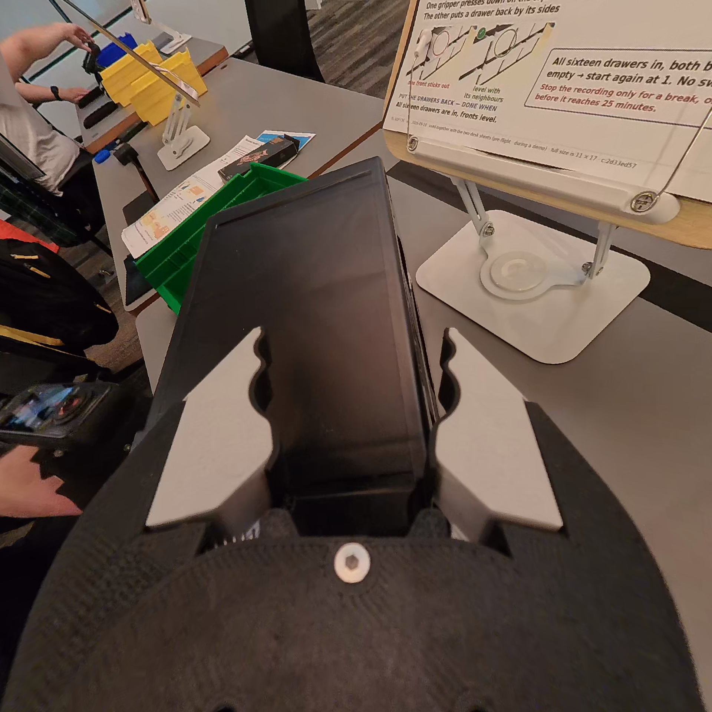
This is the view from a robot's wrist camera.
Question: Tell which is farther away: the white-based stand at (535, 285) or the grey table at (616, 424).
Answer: white-based stand

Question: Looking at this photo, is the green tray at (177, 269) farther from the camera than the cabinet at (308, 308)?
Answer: Yes.

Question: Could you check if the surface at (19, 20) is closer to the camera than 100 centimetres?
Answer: No.

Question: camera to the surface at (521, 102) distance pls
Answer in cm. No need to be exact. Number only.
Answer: 23

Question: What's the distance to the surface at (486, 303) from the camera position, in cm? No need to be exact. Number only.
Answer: 38

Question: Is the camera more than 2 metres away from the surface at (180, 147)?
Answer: No.

